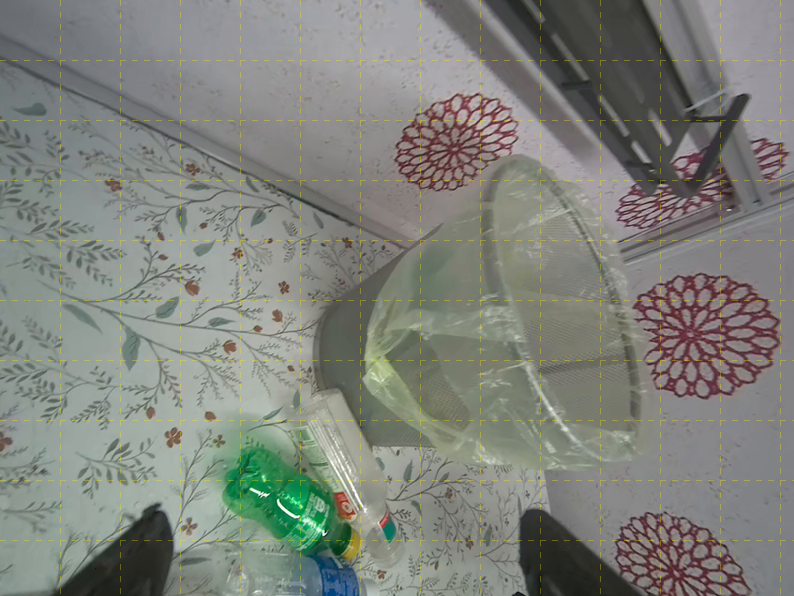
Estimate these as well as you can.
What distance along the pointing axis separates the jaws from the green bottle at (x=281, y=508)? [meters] 0.180 meters
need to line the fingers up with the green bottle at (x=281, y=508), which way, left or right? Left
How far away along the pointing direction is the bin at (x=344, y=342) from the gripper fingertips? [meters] 0.321 meters
